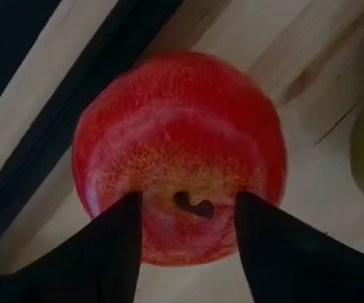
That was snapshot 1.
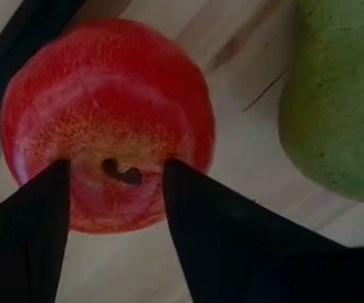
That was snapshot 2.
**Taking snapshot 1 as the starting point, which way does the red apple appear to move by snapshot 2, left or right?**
Left.

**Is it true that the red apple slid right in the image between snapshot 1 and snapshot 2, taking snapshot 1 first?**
No.

